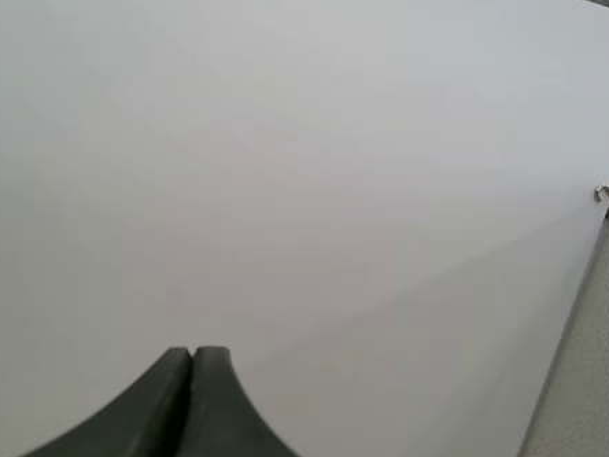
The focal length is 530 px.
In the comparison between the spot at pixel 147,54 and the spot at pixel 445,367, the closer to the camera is the spot at pixel 147,54.
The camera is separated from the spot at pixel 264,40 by 0.414m.
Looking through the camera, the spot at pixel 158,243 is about 0.435m away.
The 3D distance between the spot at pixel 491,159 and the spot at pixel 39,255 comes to 0.397m.
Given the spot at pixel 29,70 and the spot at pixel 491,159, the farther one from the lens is the spot at pixel 491,159.
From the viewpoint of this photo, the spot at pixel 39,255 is 0.416m away.
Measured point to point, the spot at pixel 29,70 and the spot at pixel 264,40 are 0.180m apart.
